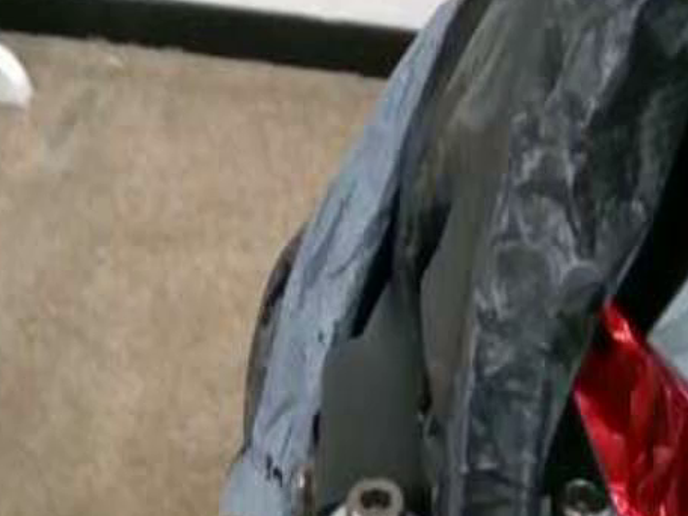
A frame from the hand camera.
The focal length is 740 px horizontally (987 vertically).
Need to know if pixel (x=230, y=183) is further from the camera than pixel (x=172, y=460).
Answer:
Yes
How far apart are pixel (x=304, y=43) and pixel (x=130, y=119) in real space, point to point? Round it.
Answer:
22 centimetres
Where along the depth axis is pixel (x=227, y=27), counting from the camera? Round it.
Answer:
90 centimetres
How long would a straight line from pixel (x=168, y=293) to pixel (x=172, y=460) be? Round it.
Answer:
14 centimetres
